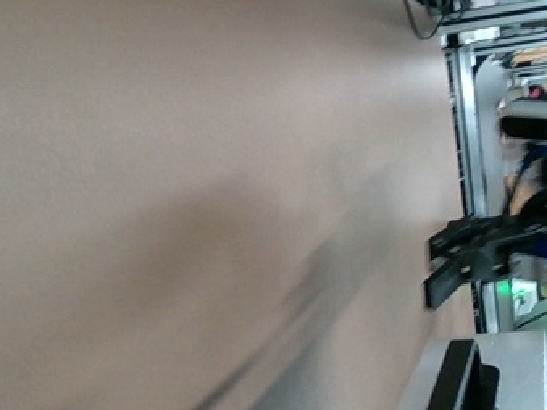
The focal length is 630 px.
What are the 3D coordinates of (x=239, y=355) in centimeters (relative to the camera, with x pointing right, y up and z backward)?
(-2.0, -9.6, -40.5)

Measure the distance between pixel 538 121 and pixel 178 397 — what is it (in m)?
0.321

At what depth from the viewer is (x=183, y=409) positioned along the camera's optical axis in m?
0.342

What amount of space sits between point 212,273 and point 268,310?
8.0 cm

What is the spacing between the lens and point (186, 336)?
351 mm

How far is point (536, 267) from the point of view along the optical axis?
47.5 cm

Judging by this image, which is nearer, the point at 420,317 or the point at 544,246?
the point at 544,246

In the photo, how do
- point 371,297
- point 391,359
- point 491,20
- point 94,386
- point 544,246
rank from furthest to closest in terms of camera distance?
point 491,20, point 391,359, point 371,297, point 544,246, point 94,386

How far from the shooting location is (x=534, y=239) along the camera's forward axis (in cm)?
47.8

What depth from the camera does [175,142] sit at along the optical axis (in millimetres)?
358

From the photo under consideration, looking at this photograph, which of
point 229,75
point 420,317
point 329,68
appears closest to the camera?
point 229,75

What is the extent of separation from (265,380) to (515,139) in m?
0.265

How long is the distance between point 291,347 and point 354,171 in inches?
9.96

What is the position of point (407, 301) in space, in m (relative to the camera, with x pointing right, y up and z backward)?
(0.186, -0.133, -0.849)

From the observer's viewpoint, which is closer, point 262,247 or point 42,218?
point 42,218

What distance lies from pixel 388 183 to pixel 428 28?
1.775ft

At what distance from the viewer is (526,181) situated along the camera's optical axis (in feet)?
1.553

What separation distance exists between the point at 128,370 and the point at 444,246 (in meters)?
0.308

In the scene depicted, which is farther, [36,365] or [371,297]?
[371,297]

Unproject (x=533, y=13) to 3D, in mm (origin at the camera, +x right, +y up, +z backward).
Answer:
(560, 415, -1284)

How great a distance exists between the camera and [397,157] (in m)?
0.874

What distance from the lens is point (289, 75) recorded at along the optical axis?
522 millimetres

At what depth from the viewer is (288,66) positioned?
0.525m
